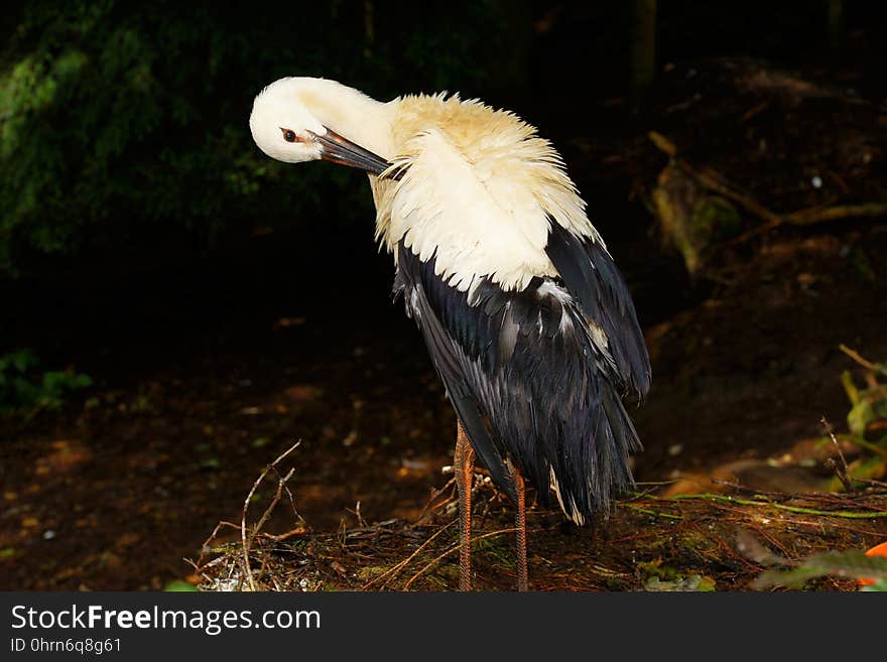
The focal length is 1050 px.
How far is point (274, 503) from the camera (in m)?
3.283
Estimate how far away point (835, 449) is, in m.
3.766
